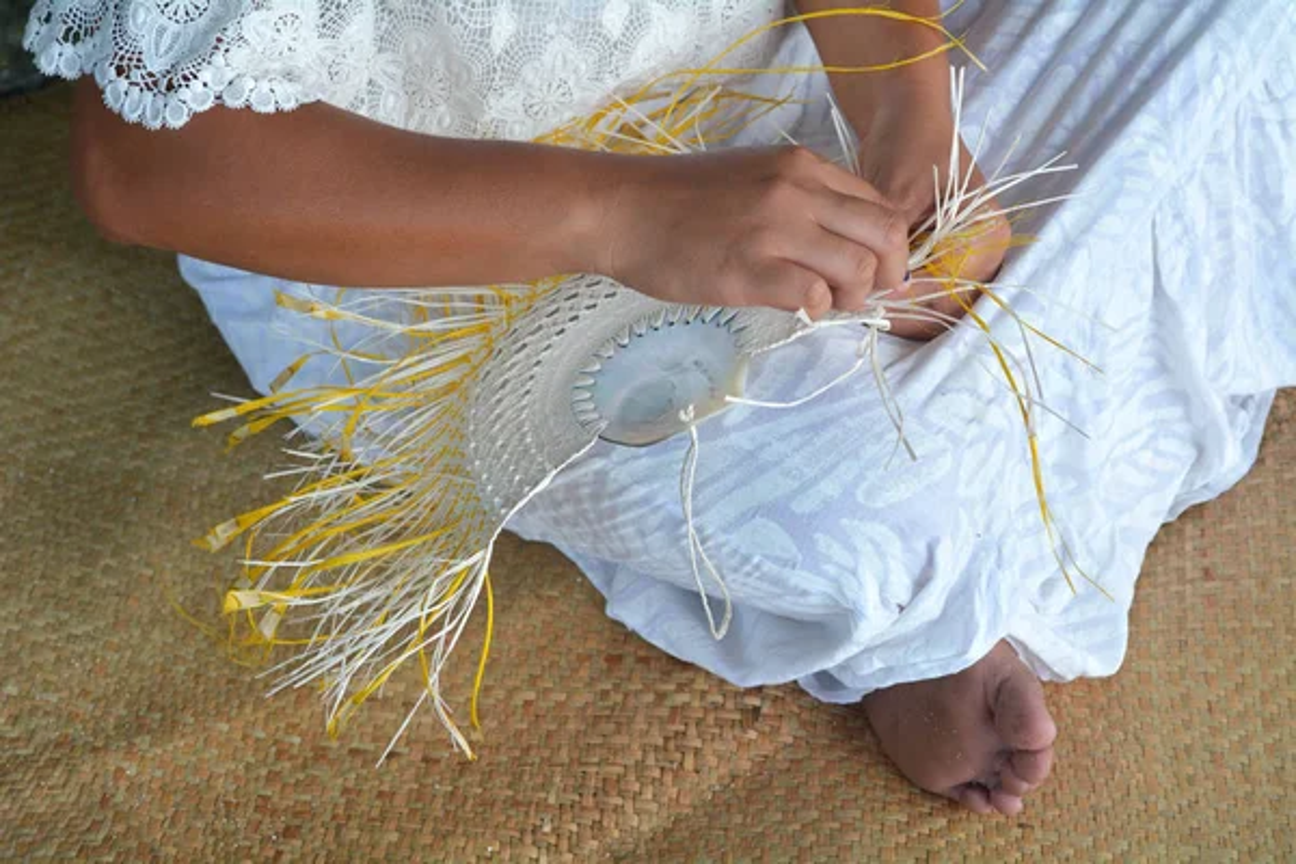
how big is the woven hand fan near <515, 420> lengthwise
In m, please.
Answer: Maybe 0.430 m.
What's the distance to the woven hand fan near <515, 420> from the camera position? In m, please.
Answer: About 0.959 m from the camera.
